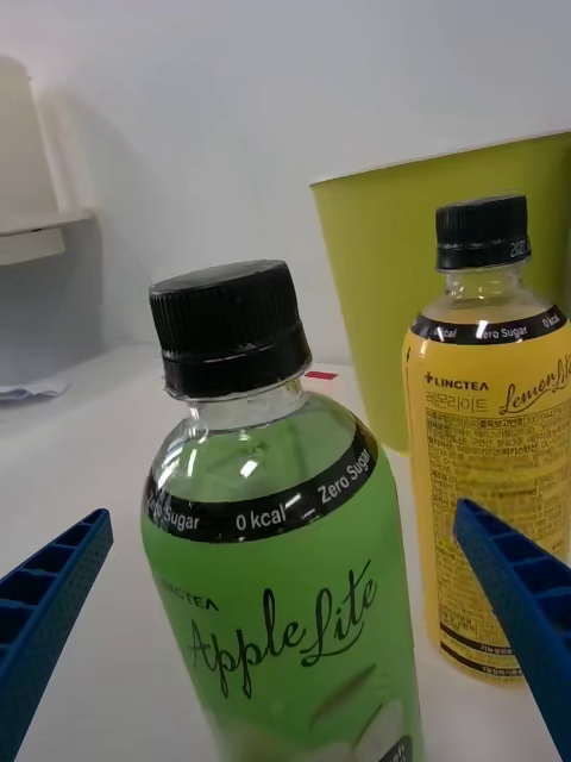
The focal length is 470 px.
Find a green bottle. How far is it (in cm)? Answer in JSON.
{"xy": [280, 560], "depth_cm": 8.8}
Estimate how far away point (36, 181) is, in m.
0.824
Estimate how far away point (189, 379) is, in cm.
9.4
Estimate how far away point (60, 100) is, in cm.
76.2
